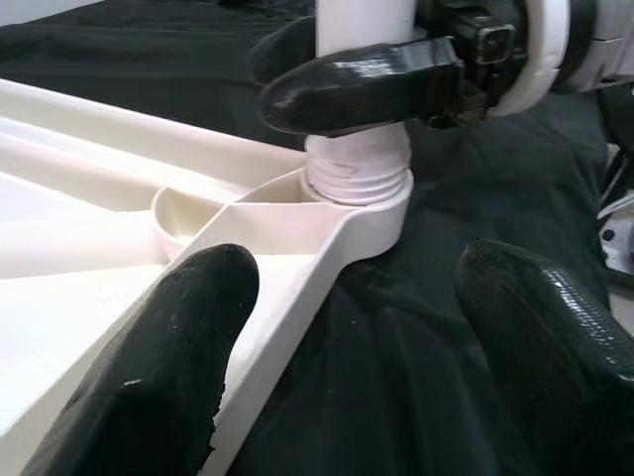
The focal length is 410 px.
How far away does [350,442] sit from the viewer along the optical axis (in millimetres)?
159

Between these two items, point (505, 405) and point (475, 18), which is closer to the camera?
point (505, 405)

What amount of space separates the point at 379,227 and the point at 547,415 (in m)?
0.137

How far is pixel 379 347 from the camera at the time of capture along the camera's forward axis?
0.189 metres

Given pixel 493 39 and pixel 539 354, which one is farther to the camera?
pixel 493 39

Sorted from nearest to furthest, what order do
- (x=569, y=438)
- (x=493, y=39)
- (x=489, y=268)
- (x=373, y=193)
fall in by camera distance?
(x=569, y=438), (x=489, y=268), (x=493, y=39), (x=373, y=193)

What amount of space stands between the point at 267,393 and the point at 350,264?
3.40 inches

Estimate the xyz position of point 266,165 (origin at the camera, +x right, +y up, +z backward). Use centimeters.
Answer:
(-2.8, 4.0, -21.4)

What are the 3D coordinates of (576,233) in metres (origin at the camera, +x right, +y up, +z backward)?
(0.153, 0.004, -0.236)

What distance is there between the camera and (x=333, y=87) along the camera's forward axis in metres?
0.124

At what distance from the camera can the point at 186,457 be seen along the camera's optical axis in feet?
0.204

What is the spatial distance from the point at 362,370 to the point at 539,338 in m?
0.123

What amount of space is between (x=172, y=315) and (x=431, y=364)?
0.475ft

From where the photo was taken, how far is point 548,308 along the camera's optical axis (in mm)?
67

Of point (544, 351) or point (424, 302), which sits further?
point (424, 302)

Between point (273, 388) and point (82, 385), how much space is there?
4.82 inches

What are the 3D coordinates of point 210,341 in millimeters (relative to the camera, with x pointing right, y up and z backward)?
(-19, -18, -70)

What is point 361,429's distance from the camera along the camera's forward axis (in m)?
0.163

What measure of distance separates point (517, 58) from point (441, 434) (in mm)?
148

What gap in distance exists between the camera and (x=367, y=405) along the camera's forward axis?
0.171 metres

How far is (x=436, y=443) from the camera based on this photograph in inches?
6.26

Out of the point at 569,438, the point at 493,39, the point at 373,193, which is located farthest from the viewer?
the point at 373,193

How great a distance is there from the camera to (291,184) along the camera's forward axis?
0.629 feet
